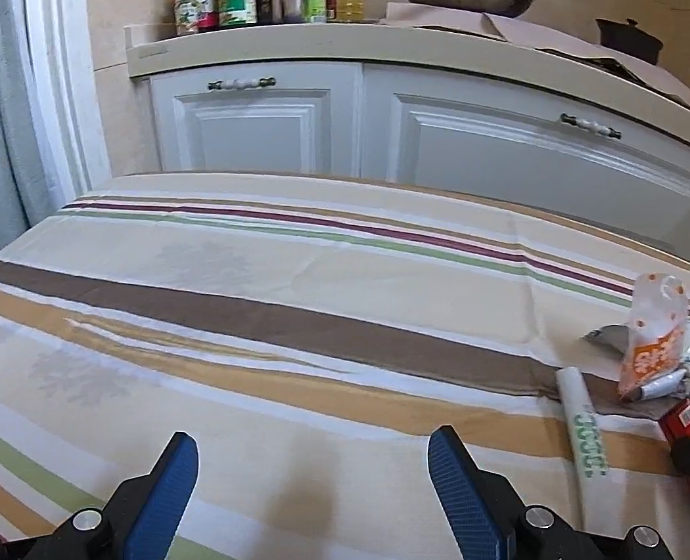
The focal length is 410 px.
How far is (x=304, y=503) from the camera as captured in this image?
0.134m

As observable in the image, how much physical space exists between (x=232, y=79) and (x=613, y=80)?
25.32 inches

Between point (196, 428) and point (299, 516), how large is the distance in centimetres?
6.2

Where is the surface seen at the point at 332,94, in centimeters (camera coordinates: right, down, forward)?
(-1.5, -30.9, 62.1)

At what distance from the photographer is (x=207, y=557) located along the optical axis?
0.365ft

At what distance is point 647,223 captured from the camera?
638 millimetres

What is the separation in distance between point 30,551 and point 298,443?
0.118m

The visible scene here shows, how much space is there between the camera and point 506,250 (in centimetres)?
31.3

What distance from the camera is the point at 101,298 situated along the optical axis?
23.7 centimetres

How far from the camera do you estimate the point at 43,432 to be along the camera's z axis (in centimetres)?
14.5

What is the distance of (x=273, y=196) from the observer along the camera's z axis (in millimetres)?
375

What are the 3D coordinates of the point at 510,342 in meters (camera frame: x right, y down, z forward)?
(0.096, 0.034, 0.218)

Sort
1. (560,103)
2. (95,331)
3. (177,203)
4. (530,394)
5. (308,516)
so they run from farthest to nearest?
(560,103) → (177,203) → (95,331) → (530,394) → (308,516)

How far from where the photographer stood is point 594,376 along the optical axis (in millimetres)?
197

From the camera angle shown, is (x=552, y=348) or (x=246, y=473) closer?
(x=246, y=473)

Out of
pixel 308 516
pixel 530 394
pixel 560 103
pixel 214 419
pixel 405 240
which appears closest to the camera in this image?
pixel 308 516

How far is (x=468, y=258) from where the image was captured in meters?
0.296

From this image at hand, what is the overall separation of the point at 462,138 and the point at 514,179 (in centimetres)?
11.7

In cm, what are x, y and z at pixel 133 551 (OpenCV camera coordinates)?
(-4.1, 5.2, 5.8)

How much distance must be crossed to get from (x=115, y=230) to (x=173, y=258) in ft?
0.314

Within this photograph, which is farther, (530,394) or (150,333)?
(150,333)

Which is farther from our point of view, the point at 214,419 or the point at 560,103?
the point at 560,103
